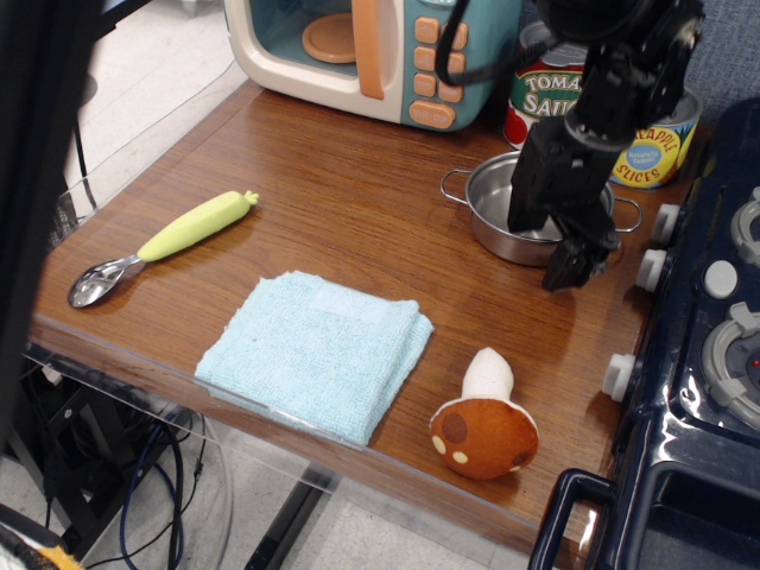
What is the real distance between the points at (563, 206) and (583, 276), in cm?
5.9
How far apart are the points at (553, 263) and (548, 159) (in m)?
0.076
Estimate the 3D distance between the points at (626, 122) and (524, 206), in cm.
11.1
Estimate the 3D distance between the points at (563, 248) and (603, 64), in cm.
10.8
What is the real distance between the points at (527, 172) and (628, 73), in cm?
7.5
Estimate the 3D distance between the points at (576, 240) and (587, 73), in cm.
9.5
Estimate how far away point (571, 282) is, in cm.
46.2
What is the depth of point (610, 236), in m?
0.408
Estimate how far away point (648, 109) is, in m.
0.366
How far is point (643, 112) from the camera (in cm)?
37.7
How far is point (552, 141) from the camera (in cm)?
38.5
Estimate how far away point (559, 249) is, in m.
0.433
